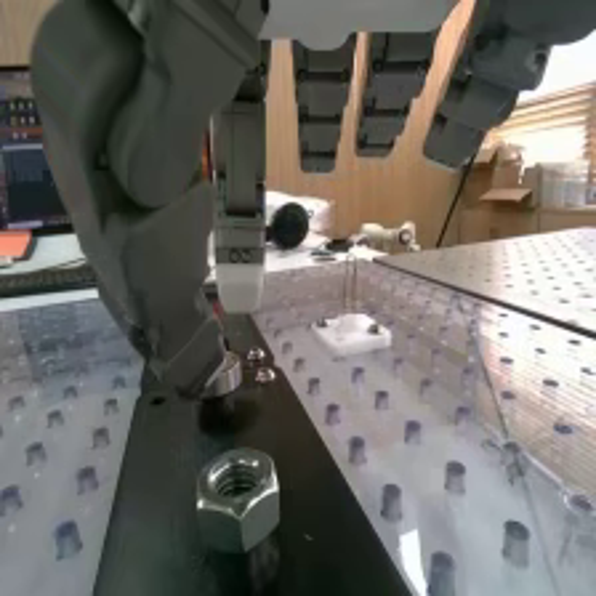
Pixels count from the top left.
(1) Width across the hex nut, please. Roughly is fine. Say it as you would aloud.
Solution: Eighteen millimetres
(2) Could you estimate how far the black strip is from the camera? Roughly is fine. Say it as you would aloud.
Solution: One hundred nine millimetres
(3) For this image, determine the depth of the small white block. Roughly is fine. Say it as you would aloud.
Solution: Two hundred twenty millimetres
